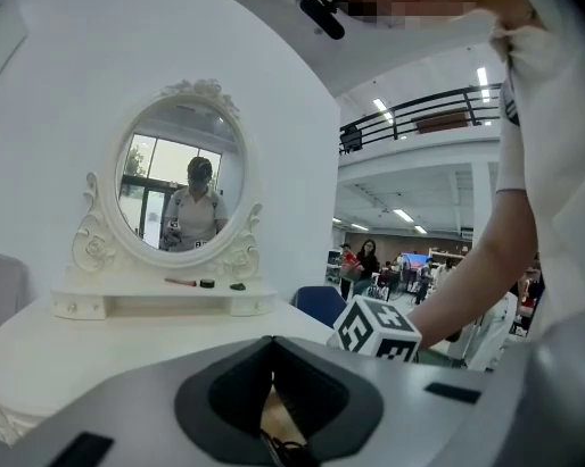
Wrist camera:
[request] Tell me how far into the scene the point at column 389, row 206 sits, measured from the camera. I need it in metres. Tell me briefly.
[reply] About 4.41 metres.
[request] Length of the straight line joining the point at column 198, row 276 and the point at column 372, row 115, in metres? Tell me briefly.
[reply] Looks like 3.79 metres.
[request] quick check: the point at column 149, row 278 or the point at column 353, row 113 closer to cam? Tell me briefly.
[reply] Should be the point at column 149, row 278.
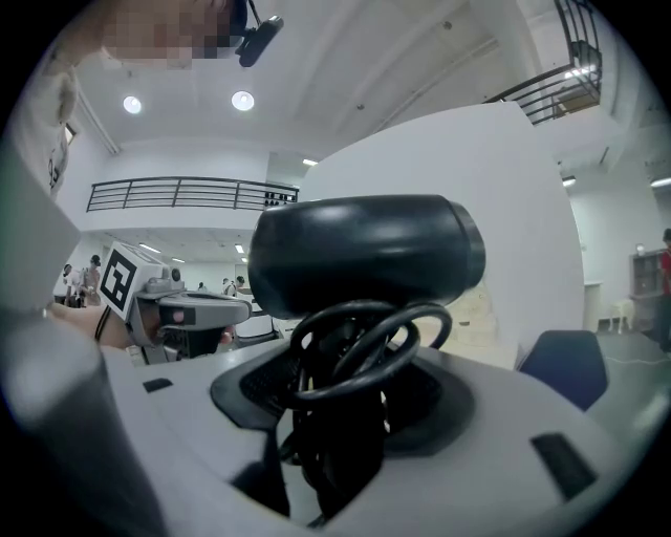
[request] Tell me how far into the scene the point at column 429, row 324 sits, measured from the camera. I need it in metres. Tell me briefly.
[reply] About 0.84 metres.
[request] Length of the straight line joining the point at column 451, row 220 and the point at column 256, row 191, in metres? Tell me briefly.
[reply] Looks like 4.08 metres.
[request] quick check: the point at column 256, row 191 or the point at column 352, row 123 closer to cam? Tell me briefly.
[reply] Should be the point at column 256, row 191.
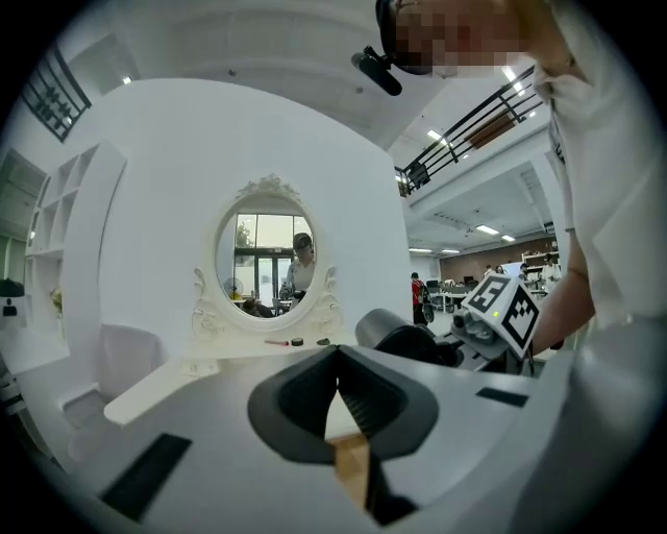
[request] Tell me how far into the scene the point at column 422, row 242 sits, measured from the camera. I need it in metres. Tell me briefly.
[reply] About 4.50 metres.
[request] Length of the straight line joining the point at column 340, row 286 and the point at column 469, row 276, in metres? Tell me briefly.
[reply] Looks like 6.00 metres.
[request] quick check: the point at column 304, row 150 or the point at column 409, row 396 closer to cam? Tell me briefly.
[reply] Should be the point at column 409, row 396.
